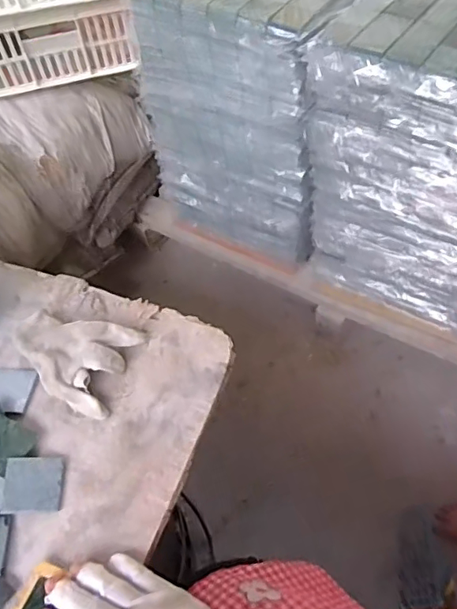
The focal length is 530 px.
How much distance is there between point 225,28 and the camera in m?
0.800

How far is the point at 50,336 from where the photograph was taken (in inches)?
22.87

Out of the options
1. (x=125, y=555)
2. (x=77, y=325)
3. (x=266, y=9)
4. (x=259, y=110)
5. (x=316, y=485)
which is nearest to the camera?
(x=125, y=555)

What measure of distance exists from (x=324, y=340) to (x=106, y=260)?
501 mm

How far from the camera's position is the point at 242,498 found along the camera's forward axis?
37.88 inches

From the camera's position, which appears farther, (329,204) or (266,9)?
(329,204)

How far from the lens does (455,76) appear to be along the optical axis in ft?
2.094

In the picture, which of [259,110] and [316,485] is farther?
[316,485]

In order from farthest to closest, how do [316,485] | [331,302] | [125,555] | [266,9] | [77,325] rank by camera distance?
[331,302] → [316,485] → [266,9] → [77,325] → [125,555]

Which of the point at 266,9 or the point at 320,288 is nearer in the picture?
the point at 266,9

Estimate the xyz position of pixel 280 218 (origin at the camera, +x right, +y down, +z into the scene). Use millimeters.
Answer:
(105, -167, 1037)

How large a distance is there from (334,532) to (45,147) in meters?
0.860

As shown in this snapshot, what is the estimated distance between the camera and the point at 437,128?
0.686 metres

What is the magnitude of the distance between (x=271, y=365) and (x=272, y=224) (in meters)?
0.295

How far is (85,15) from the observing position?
94.8cm

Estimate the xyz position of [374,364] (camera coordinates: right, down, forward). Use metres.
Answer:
(0.305, 0.123, 1.082)

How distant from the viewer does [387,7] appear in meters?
0.741

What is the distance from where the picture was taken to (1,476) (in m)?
0.499

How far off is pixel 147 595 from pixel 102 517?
0.096 metres

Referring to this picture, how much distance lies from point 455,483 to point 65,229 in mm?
874

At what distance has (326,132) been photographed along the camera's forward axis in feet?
2.624

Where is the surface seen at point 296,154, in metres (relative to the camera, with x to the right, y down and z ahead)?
(0.117, -0.252, 0.892)

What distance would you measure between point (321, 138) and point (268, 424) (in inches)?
21.22
